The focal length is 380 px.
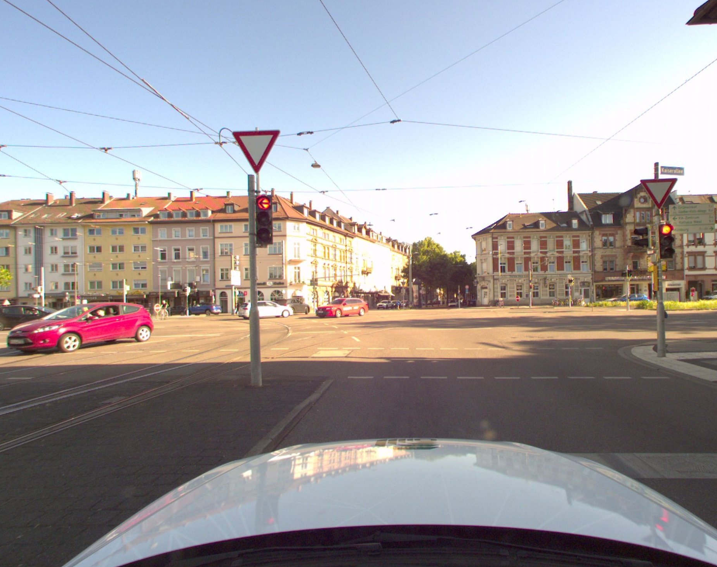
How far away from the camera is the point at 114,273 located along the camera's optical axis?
63.3 m

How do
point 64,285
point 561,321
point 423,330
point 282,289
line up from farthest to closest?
1. point 64,285
2. point 282,289
3. point 561,321
4. point 423,330

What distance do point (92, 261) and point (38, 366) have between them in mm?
63686

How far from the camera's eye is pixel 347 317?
2801 centimetres

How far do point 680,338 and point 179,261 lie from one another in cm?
6372

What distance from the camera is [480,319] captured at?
2167cm

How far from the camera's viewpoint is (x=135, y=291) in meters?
61.3

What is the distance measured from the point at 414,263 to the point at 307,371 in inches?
2393

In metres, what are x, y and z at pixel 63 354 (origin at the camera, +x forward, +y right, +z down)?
(11.77, -8.33, 2.03)

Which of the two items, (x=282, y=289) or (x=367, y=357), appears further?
(x=282, y=289)

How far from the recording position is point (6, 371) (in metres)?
9.15

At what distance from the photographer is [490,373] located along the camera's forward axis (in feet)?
23.2

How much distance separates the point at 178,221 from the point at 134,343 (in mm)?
52705

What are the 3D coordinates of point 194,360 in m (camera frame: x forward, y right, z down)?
(9.55, -3.87, 1.85)

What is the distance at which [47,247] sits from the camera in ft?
213

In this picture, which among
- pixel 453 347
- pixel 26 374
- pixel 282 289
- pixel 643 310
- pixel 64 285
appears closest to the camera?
pixel 26 374

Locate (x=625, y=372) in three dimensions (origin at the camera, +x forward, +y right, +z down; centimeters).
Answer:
(682, 529, 173)

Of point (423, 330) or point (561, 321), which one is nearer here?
point (423, 330)

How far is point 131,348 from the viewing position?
12696mm

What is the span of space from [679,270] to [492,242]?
1119 inches

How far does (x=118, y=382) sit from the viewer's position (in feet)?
24.0

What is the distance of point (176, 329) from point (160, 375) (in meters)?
14.1

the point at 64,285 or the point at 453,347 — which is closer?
the point at 453,347
